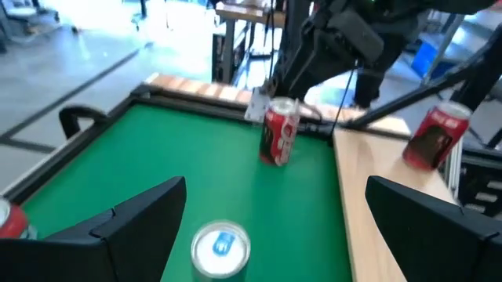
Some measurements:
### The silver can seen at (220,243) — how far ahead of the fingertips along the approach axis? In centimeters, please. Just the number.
8.5

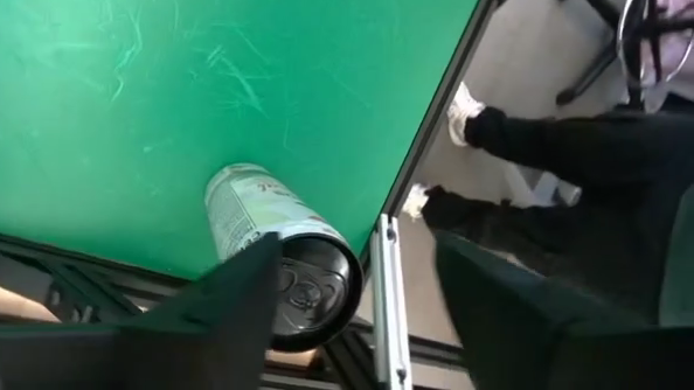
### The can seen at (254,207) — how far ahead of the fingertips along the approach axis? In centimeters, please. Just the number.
6.8

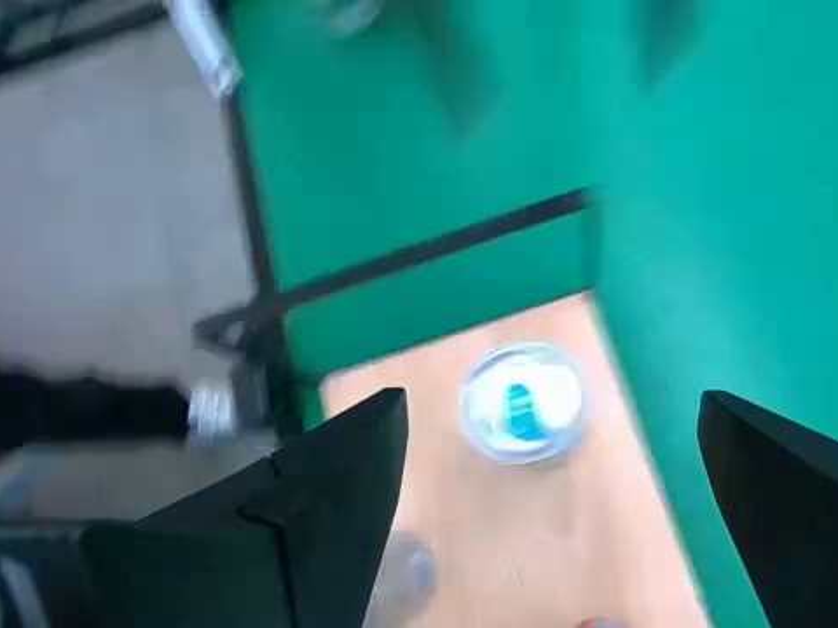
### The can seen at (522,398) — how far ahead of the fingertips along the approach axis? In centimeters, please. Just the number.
11.6

